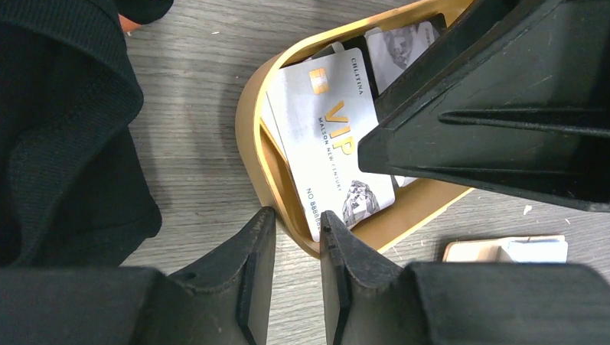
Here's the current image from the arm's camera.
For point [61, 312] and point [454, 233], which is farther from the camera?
point [454, 233]
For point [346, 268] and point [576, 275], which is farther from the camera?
point [346, 268]
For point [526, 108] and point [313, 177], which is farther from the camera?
point [313, 177]
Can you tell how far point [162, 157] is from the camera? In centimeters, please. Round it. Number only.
15
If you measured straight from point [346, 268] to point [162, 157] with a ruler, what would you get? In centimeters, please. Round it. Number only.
11
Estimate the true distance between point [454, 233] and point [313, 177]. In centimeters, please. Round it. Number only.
14
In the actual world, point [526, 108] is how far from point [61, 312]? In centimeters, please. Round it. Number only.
12
